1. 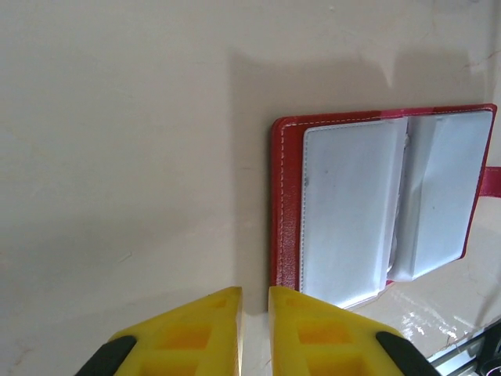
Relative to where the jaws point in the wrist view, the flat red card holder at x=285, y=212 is 0.9 centimetres up.
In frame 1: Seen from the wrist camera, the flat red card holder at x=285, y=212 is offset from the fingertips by 1.2 centimetres right.
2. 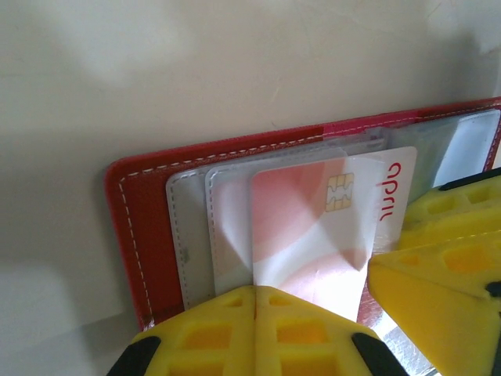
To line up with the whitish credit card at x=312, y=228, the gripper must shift right.
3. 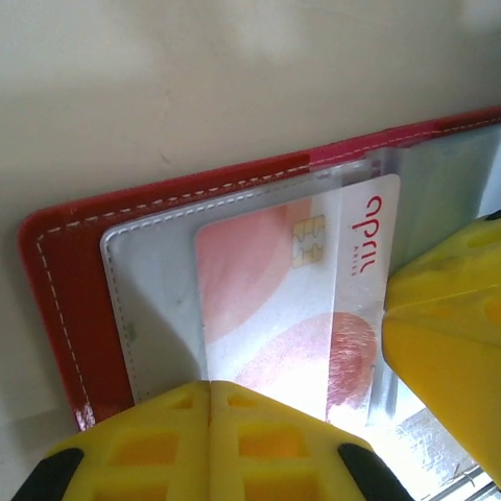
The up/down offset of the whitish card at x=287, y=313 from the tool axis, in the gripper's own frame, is 1.4 centimetres up.
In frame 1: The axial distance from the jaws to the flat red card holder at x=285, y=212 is 3.9 centimetres.
